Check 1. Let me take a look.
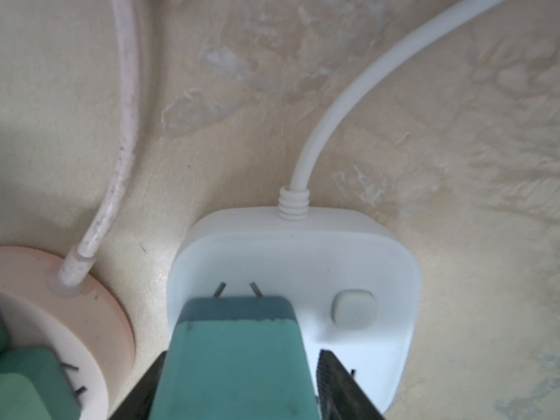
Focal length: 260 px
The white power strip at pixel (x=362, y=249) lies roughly 5.9 cm from the fingertips.
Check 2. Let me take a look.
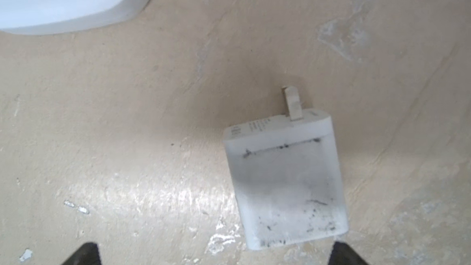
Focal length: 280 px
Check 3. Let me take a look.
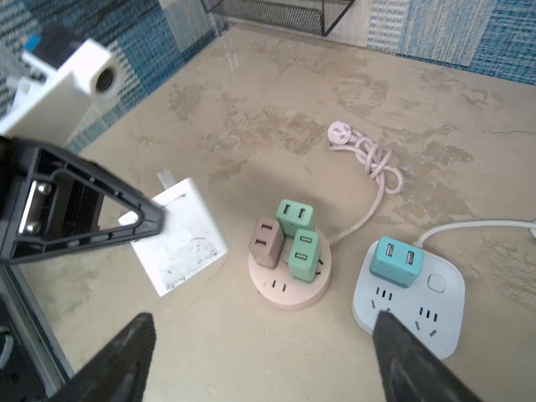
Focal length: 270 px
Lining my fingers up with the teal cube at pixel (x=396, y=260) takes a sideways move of 12.6 cm to the right.
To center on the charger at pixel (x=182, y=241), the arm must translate left.
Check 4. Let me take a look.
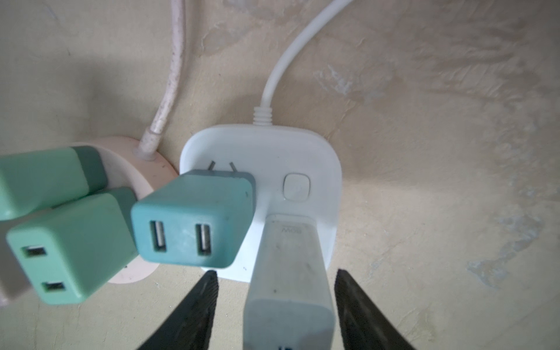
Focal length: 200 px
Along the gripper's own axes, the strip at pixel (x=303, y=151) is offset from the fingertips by 1.6 cm to the right, 4.9 cm up and 3.9 cm forward.
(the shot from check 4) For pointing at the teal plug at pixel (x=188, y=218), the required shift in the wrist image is up.
